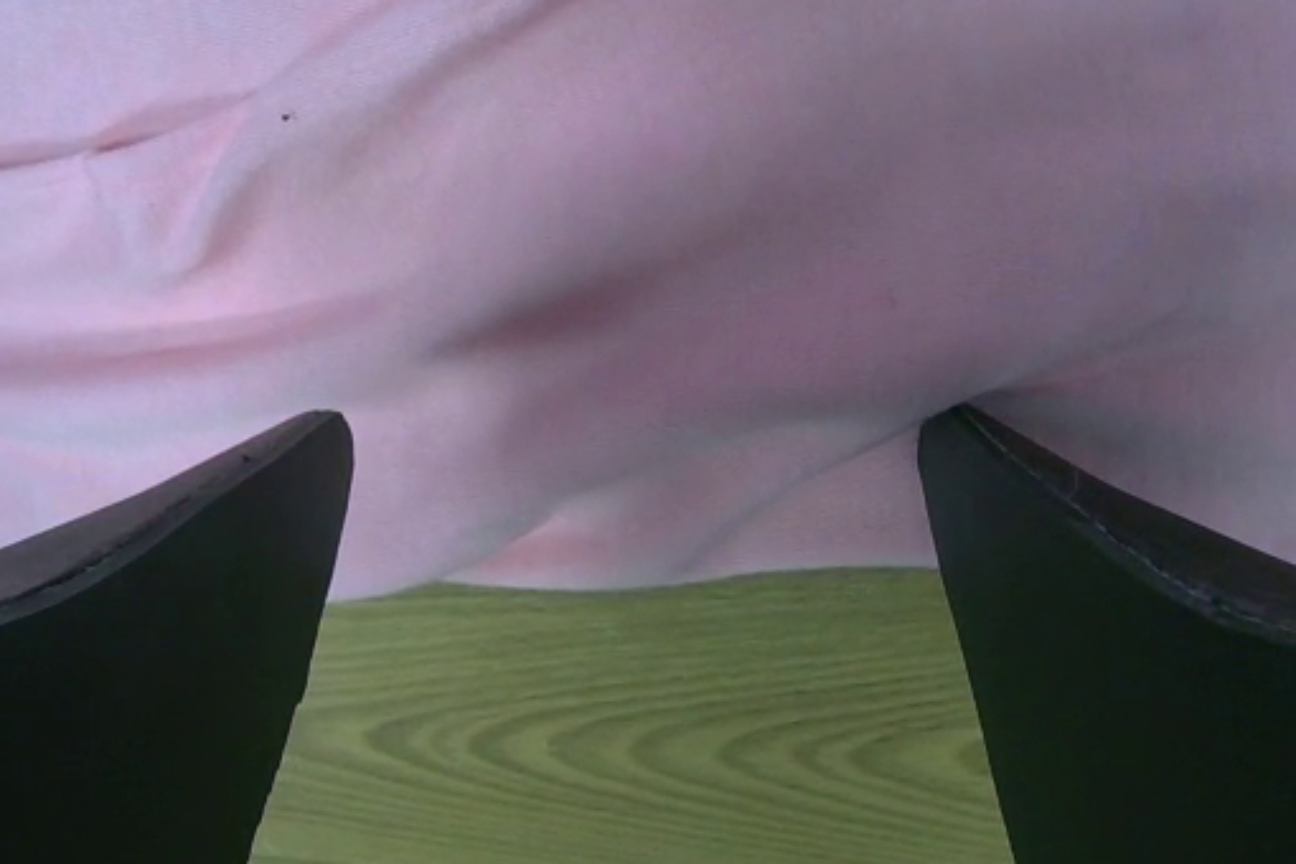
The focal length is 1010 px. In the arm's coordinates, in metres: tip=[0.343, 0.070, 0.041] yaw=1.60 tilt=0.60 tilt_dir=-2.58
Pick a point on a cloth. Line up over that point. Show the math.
Cloth: at (639, 95)
Where the gripper would land: (671, 381)
Offset right in the image ≈ -0.004 m
Offset up in the image ≈ 0.046 m
Image right, in the arm's axes = (cos(yaw), sin(yaw)) = (cos(1.60), sin(1.60)) = (-0.029, 1.000)
Image up, in the arm's axes = (-sin(yaw), cos(yaw)) = (-1.000, -0.029)
Move = offset right × image right + offset up × image up = -0.004 × (-0.029, 1.000) + 0.046 × (-1.000, -0.029) = (-0.046, -0.005) m
Goal = tip + move = (0.343, 0.070) + (-0.046, -0.005) = (0.297, 0.065) m
Length of the move = √((-0.046)² + (-0.005)²) = 0.046 m
Already lined up (within 0.02 m)? 0.046 ≥ 0.02, so no
